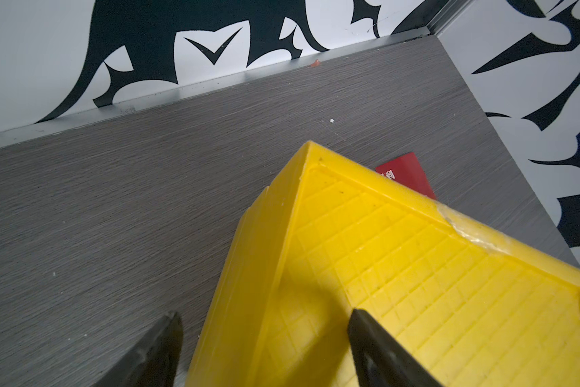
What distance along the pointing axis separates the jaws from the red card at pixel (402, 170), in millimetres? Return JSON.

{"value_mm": 329}

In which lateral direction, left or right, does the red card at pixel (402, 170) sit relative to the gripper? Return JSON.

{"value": "right"}

